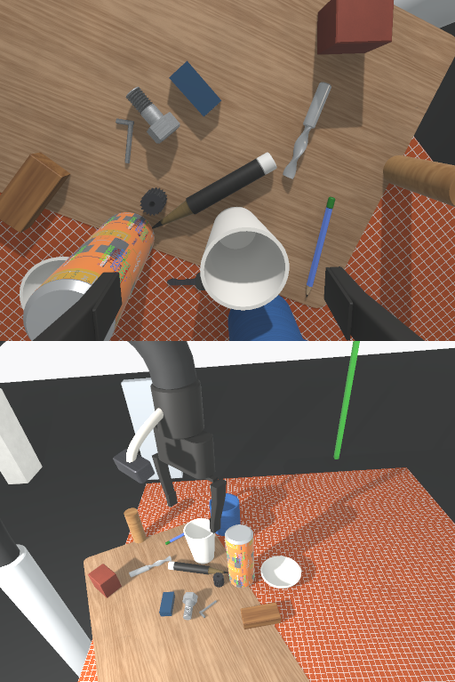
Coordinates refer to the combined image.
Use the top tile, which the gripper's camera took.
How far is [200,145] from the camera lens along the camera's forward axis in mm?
292

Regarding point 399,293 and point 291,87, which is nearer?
point 291,87

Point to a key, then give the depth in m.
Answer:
[188,281], 0.315 m

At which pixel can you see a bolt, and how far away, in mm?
(153, 116), 266 mm

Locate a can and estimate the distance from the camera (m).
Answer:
(94, 257), 0.200 m

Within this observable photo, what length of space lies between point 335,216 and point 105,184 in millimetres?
238

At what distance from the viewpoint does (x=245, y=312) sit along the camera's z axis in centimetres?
29.7

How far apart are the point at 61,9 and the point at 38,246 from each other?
9.00 inches

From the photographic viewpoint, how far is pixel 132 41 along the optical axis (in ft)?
0.894

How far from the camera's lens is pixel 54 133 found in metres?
0.283

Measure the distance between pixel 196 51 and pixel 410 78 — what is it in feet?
0.688

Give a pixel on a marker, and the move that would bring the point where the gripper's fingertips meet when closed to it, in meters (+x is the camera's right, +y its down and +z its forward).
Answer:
(221, 188), offset (-0.003, -0.045, 0.122)

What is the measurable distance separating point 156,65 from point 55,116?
10.7cm

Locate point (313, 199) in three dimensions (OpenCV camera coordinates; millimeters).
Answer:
(90, 30, 308)

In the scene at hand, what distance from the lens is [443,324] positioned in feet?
1.129

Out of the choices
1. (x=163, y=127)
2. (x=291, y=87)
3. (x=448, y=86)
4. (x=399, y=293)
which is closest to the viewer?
(x=163, y=127)

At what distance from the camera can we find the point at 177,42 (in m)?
0.275

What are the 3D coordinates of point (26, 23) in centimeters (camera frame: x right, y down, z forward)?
(-18.0, -13.1, 26.5)

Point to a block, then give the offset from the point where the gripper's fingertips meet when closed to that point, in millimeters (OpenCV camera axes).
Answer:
(195,89), offset (-27, -136, 109)

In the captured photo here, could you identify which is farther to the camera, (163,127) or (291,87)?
(291,87)

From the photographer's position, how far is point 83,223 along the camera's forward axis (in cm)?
30.0

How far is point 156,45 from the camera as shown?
0.274 m

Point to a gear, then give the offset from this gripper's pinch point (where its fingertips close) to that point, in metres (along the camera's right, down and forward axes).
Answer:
(155, 197), offset (-0.064, -0.037, 0.116)
